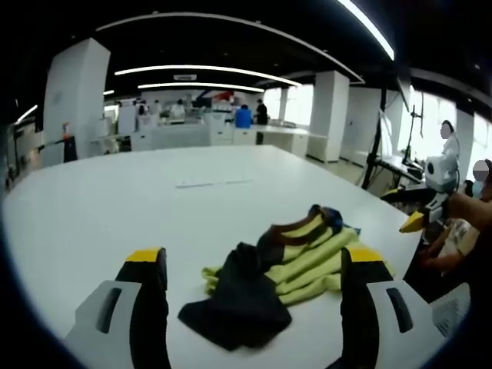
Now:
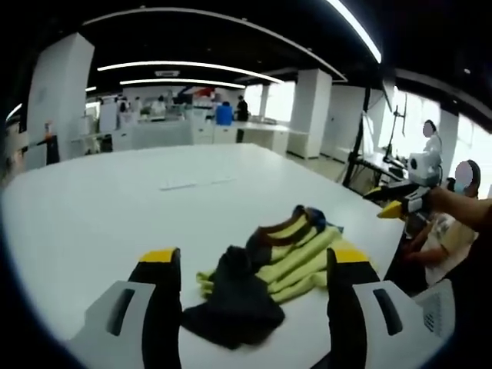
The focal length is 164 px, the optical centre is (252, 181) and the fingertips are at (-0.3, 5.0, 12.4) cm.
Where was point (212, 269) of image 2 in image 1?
[219, 265]
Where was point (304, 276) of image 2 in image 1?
[315, 278]
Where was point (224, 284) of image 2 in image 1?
[230, 281]
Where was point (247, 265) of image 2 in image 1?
[257, 263]
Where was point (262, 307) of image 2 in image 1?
[269, 308]
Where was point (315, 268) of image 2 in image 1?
[328, 270]
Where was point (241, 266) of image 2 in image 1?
[251, 264]
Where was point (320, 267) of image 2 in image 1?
[334, 269]
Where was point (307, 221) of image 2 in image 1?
[323, 220]
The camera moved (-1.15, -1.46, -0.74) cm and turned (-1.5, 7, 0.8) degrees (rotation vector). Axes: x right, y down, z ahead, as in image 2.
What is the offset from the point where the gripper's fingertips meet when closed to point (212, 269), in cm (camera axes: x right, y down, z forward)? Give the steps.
In image 1: (219, 265)
Lens distortion: too large to triangulate
Depth ≈ 25.5 cm
Right of the camera ≈ -7.2 cm
Down from the camera ≈ 15.7 cm
From the fingertips = (right, down, depth) − fingertips = (-7.2, 15.7, 25.5) − (-0.3, 5.0, 12.4) = (-6.9, 10.7, 13.1) cm
If I closed now, would that point be between the fingertips? no
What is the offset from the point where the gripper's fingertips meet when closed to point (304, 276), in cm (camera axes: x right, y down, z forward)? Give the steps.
In image 1: (315, 278)
Lens distortion: too large to triangulate
Depth ≈ 24.7 cm
Right of the camera ≈ 9.2 cm
Down from the camera ≈ 17.0 cm
From the fingertips = (right, down, depth) − fingertips = (9.2, 17.0, 24.7) − (-0.3, 5.0, 12.4) = (9.5, 12.0, 12.3) cm
If I closed now, would that point be between the fingertips? no
